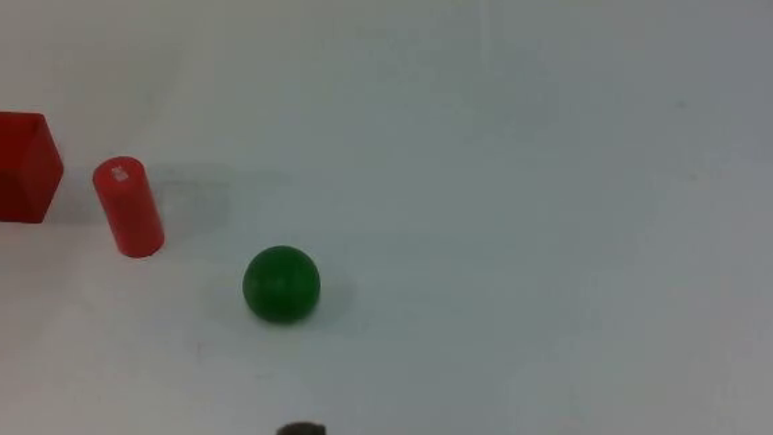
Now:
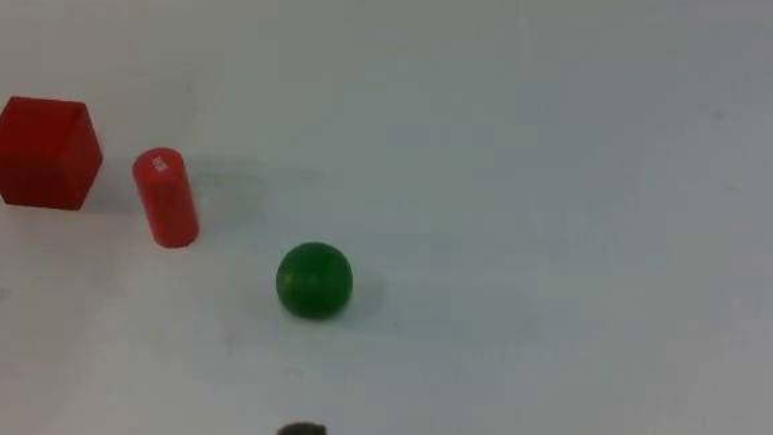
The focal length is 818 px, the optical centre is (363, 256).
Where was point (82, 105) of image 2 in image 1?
[40, 116]
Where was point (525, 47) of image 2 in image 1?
[487, 43]
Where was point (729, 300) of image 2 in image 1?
[694, 289]
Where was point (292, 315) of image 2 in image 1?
[260, 320]
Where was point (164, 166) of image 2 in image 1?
[125, 175]
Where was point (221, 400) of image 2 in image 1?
[190, 410]
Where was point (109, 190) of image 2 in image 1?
[71, 201]
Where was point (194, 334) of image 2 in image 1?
[161, 344]
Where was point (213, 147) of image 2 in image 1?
[176, 154]
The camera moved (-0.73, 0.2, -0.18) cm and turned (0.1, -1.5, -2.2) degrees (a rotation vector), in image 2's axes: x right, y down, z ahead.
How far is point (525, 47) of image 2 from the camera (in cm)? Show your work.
Match in image 1: (487, 43)
Lens distortion: small
With the camera's turn undone = (487, 43) rotated by (-0.1, 1.5, 2.2) degrees = (517, 49)
Shift in x = 517 - 525 = -8 px, too small to triangulate
Depth by eye ~ 64.4 cm
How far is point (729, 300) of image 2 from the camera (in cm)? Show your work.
Match in image 1: (694, 289)
Lens distortion: small
With the camera's turn undone = (694, 289) rotated by (-0.1, 1.5, 2.2) degrees = (718, 304)
Shift in x = 718 - 729 = -11 px
Pixels from centre = 718 - 363 = 355 px
Depth = (focal length * move right - pixels from centre * move ahead) / shift = (818 * (-0.73) - 355 * (-0.18)) / (-11) = (-597.14 - (-63.9)) / (-11) = -533.24 / (-11) = 48.5 cm
